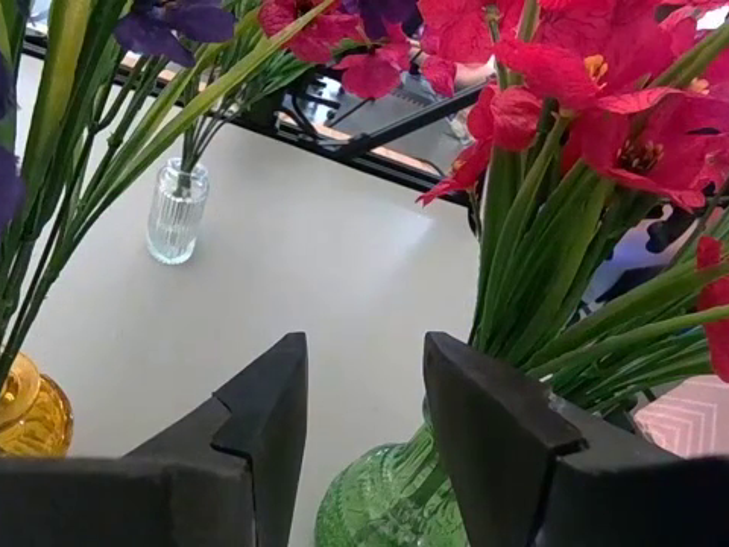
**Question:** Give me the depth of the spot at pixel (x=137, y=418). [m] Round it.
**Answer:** Maybe 0.30 m.

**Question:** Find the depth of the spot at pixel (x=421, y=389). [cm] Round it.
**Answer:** Close to 44 cm.

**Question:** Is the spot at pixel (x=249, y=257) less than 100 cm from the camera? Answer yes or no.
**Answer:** yes

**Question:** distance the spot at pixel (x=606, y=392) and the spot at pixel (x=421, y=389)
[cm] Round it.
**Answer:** Around 28 cm, point to point.

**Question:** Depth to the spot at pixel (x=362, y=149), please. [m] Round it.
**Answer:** 0.80 m from the camera.

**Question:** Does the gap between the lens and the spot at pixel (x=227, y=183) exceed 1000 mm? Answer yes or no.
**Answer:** no

